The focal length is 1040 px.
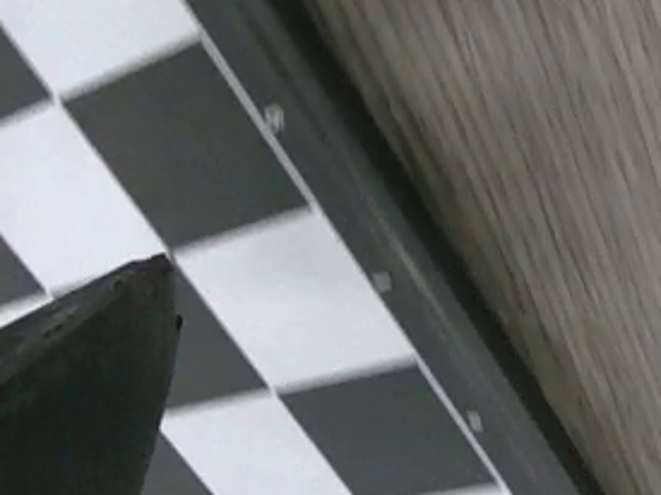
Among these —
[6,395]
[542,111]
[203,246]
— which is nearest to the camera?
[6,395]

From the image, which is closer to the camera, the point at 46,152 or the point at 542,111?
the point at 542,111

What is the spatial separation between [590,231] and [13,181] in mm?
110

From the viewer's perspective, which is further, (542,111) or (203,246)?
(203,246)

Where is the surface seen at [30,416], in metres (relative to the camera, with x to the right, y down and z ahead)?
(-0.029, 0.016, 0.110)

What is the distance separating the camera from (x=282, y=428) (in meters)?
0.23

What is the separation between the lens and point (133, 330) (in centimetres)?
13.8

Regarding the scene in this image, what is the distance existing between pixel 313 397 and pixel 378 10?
8.0cm

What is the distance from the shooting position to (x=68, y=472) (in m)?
0.12

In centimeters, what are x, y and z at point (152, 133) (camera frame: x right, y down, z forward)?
(-3.0, -2.0, 18.8)

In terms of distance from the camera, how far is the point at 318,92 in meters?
0.17

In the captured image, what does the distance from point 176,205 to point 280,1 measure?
4.7 cm

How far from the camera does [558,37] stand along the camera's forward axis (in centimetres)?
16.8

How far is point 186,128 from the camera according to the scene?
0.606 feet

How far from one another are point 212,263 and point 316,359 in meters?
0.03

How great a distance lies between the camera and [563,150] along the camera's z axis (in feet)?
0.59

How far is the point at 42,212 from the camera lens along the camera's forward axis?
212 mm

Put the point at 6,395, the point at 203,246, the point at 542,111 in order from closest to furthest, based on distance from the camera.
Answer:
1. the point at 6,395
2. the point at 542,111
3. the point at 203,246

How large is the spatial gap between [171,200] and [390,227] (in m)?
0.04

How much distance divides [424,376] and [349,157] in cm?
4.8

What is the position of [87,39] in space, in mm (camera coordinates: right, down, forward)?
(-40, -35, 181)

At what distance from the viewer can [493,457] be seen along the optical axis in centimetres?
20.7
